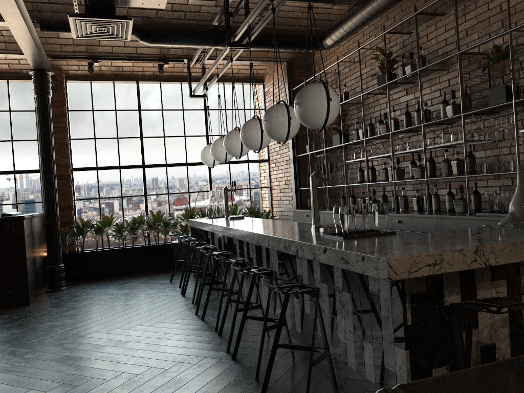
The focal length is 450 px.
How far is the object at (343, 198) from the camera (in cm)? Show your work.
Endpoints: (343, 190), (343, 206)
Actual size ≈ 23.6 cm
Size in the image = 206 − 190 = 16 px
Distance from the camera = focal length × actual size / size in the image = 450 × 23.6 / 16 = 663.8 cm
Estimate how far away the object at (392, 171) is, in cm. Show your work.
Endpoints: (392, 160), (391, 181)
Actual size ≈ 25.6 cm
Size in the image = √((392 − 391)² + (181 − 160)²) = 21 px
Distance from the camera = focal length × actual size / size in the image = 450 × 25.6 / 21 = 548.6 cm
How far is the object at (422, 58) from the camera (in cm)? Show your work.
Endpoints: (422, 46), (422, 67)
Actual size ≈ 22.5 cm
Size in the image = 67 − 46 = 21 px
Distance from the camera = focal length × actual size / size in the image = 450 × 22.5 / 21 = 482.1 cm
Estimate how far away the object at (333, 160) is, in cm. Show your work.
Endpoints: (334, 152), (333, 169)
Actual size ≈ 27.2 cm
Size in the image = √((334 − 333)² + (169 − 152)²) = 17 px
Distance from the camera = focal length × actual size / size in the image = 450 × 27.2 / 17 = 720.0 cm
